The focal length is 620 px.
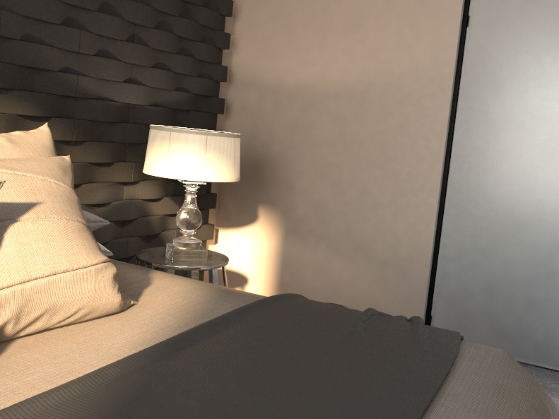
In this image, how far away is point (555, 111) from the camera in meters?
3.19

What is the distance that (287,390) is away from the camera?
50.9 inches

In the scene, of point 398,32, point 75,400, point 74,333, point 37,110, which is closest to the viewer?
point 75,400

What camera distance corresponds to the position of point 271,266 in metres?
4.04

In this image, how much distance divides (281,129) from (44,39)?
158 cm

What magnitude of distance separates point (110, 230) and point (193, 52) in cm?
114

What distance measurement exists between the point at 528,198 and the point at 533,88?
60cm

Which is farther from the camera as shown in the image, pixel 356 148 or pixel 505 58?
pixel 356 148

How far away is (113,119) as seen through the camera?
3.11 metres

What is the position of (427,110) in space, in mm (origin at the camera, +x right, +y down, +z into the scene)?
(845, -564, 3469)

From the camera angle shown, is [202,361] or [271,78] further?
[271,78]

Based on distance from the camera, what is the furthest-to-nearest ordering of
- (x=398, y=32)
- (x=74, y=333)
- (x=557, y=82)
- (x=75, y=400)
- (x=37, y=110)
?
(x=398, y=32)
(x=557, y=82)
(x=37, y=110)
(x=74, y=333)
(x=75, y=400)

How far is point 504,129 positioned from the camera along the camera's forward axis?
3322 mm

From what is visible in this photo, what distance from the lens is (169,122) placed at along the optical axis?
350 cm

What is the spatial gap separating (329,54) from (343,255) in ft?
4.01

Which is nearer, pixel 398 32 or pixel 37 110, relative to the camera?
pixel 37 110

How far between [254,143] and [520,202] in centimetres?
169

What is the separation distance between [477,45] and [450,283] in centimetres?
136

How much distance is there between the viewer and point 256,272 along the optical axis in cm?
410

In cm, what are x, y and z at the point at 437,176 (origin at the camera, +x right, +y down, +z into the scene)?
(90, -19, 347)

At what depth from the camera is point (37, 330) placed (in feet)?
5.03

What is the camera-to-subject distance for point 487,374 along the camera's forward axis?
1.62m

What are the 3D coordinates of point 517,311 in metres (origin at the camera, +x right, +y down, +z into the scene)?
(1.32, 0.57, 3.36)
